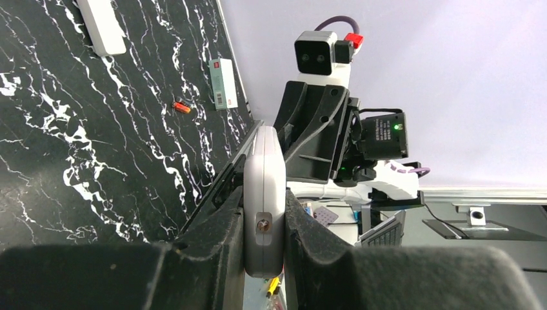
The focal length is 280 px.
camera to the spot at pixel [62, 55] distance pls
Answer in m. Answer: The spot at pixel [62, 55] sits about 0.328 m away.
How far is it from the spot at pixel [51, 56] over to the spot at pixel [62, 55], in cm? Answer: 1.5 cm or so.
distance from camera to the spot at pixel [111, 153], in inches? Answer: The spot at pixel [111, 153] sits about 15.2 in away.
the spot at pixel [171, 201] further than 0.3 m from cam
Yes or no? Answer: Yes
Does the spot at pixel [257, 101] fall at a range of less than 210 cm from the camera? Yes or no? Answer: Yes
